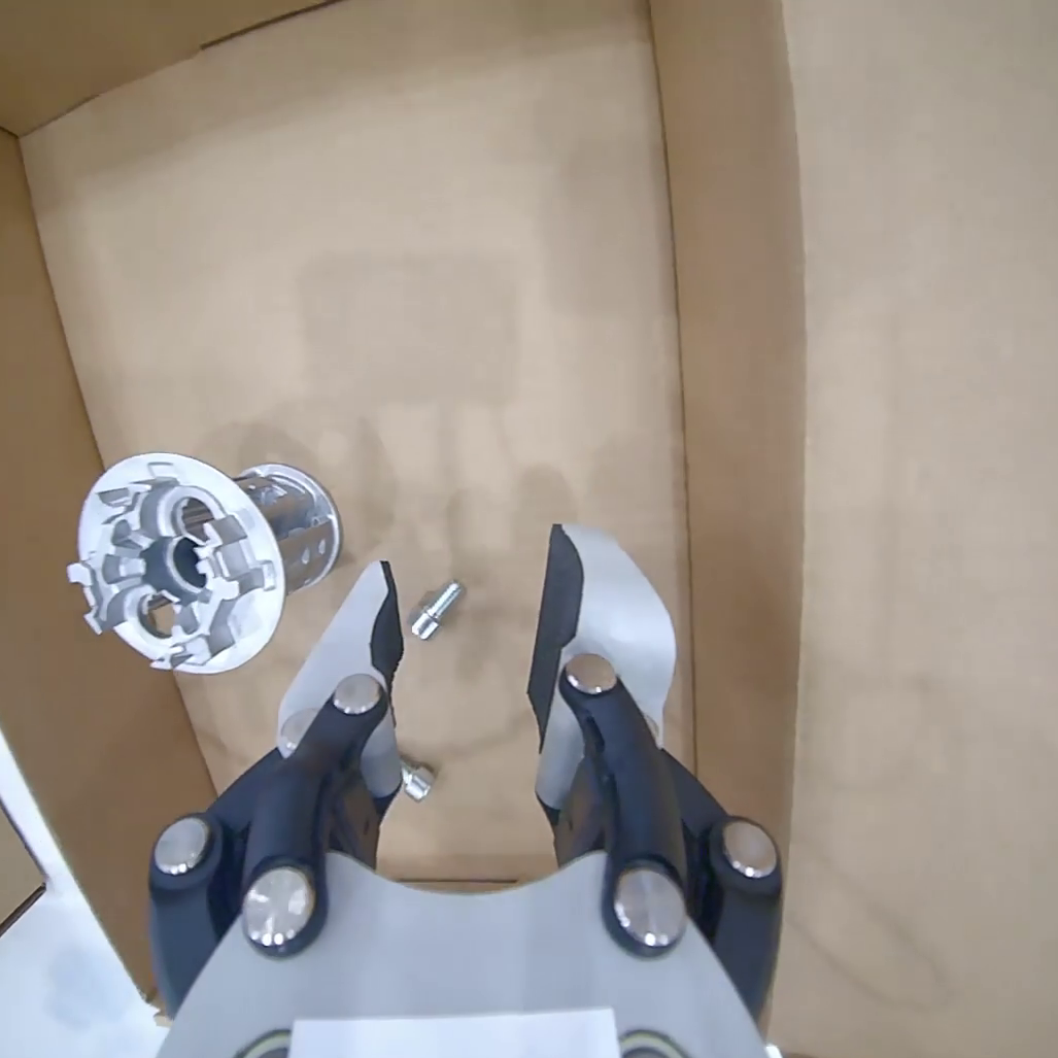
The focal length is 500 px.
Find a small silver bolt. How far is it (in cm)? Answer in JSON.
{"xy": [436, 602], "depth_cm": 17.1}
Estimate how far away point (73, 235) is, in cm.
15.5
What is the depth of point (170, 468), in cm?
11.6
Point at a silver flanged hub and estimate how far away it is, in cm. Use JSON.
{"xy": [189, 565], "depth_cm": 12.8}
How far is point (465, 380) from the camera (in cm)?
15.4
